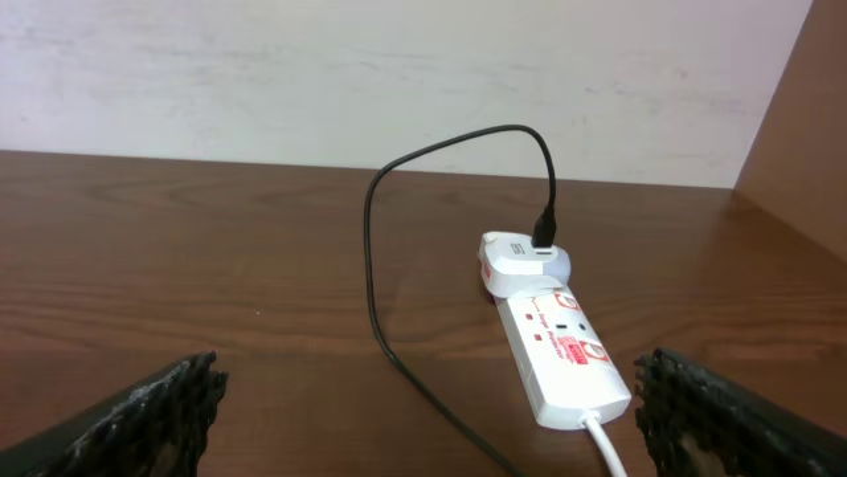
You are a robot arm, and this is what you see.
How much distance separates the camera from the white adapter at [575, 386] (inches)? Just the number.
10.7

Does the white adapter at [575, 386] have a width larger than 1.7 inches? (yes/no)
Yes

